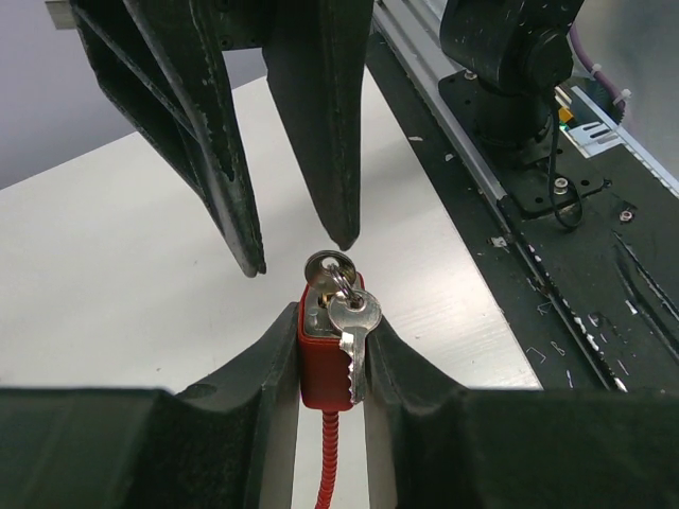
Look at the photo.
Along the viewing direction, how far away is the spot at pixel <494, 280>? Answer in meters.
about 0.344 meters
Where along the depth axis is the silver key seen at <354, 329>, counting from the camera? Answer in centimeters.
about 11.0 centimeters
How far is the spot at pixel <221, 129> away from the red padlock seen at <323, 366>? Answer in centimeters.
about 6.6 centimeters
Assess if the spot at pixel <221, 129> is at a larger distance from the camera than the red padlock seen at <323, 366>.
no
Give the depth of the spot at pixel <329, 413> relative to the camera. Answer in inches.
about 5.1 inches
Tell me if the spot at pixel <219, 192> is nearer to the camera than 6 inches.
yes
